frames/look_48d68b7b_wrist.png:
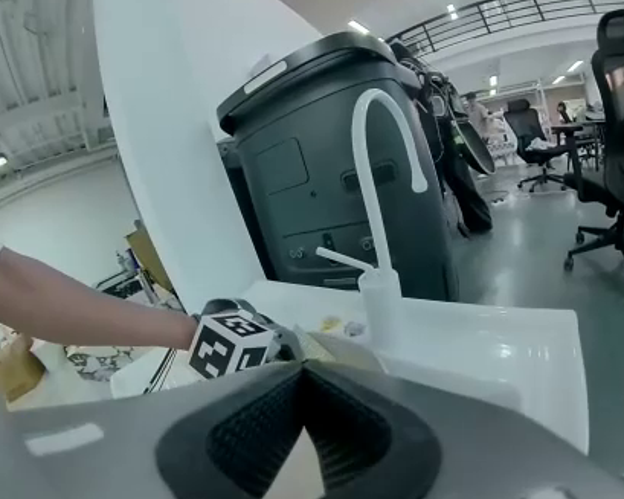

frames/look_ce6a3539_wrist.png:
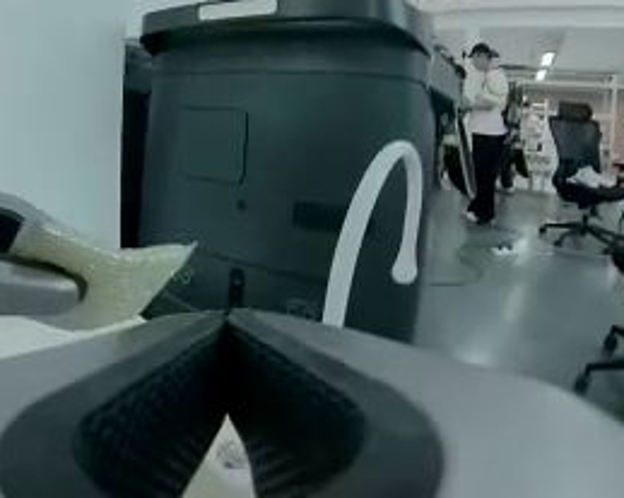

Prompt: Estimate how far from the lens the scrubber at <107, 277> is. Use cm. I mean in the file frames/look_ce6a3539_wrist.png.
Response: ~20.4 cm.

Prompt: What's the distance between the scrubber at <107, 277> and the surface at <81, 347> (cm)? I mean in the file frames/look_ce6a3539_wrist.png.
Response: ~14.0 cm.

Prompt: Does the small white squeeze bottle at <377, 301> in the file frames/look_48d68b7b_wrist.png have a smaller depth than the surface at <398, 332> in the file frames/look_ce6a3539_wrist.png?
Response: Yep.

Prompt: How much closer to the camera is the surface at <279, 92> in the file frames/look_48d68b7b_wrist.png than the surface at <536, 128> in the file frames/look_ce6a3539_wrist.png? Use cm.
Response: 407.4 cm.

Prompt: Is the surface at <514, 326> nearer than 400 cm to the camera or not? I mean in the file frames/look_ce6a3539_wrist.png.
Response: Yep.

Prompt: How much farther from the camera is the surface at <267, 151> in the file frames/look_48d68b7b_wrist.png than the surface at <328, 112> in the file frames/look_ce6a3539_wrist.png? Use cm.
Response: 9.8 cm.

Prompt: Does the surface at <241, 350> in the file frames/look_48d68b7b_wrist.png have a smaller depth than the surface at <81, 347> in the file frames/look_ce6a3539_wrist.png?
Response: Nope.

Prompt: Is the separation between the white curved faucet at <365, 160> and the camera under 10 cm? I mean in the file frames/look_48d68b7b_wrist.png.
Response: Nope.

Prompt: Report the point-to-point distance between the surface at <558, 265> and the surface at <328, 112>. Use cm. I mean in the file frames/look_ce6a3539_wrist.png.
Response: ~245.7 cm.

